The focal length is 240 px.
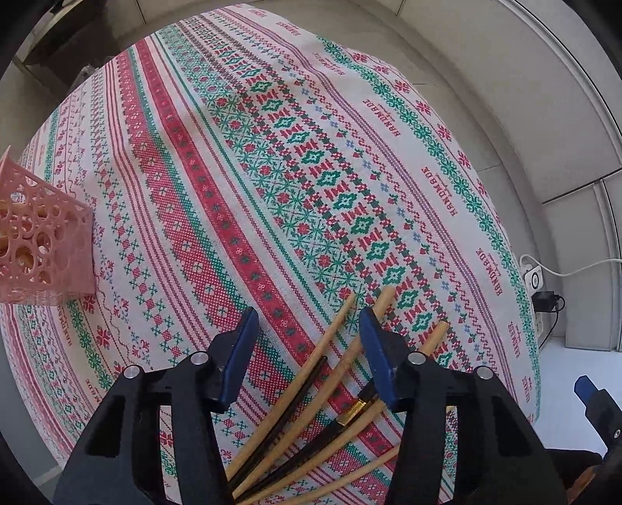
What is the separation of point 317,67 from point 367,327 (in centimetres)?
20.1

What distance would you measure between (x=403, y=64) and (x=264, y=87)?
2.165 feet

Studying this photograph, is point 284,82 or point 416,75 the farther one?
point 416,75

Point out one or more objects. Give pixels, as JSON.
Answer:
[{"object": "pink holder", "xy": [43, 249]}, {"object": "gold band", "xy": [354, 408]}]

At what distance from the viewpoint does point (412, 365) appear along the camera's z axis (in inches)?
2.83

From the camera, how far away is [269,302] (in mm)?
131

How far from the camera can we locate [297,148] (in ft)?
0.476

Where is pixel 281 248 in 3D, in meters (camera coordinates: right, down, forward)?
(-0.017, -0.003, 0.136)

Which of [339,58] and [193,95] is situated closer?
[193,95]

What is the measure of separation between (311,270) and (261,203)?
1.95 inches

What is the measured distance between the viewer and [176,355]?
12.1cm

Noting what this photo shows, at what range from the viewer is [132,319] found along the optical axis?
0.120 metres

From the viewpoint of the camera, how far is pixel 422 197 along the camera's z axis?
149 millimetres

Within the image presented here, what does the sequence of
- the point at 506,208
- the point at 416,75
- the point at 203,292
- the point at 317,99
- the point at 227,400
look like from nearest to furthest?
the point at 227,400 < the point at 203,292 < the point at 317,99 < the point at 506,208 < the point at 416,75

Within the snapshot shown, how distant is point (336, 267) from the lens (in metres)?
0.137

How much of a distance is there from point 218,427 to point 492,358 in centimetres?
20.6

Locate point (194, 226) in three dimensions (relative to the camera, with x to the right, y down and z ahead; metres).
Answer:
(-0.071, -0.016, 0.132)

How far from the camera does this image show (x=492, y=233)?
0.487 ft
